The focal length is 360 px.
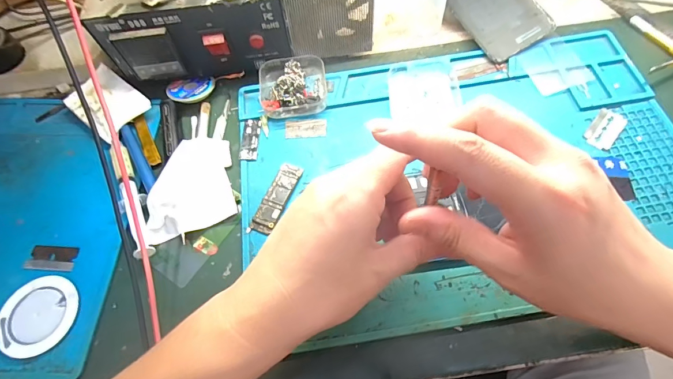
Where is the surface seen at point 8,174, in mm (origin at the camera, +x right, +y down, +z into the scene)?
(-297, -13, 337)

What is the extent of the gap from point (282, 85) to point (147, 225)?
0.166 meters

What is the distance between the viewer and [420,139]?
0.161 meters

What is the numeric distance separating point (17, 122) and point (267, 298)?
346mm

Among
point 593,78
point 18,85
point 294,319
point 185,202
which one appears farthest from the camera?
point 18,85

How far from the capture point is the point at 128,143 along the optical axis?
1.080 ft

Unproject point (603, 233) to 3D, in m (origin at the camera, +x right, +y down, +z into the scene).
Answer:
(0.114, 0.019, 0.151)

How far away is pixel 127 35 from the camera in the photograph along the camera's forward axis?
31.0 centimetres

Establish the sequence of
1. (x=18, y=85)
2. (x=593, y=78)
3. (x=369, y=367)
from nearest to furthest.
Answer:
(x=369, y=367)
(x=593, y=78)
(x=18, y=85)

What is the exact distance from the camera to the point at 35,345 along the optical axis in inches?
10.26

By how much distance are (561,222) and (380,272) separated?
3.71 inches

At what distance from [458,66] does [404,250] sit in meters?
0.228

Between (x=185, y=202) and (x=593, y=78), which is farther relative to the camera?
(x=593, y=78)

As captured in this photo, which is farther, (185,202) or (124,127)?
(124,127)

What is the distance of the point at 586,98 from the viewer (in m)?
0.325

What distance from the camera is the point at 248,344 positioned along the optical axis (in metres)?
0.178

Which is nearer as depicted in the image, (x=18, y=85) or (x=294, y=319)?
(x=294, y=319)

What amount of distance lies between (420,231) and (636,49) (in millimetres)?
333

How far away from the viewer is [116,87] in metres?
0.356

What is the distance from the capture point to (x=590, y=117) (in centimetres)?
31.6

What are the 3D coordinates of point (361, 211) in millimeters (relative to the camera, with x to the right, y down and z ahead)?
(13, 11, 186)

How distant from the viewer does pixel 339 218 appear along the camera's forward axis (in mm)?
185

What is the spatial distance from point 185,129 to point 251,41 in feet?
0.336
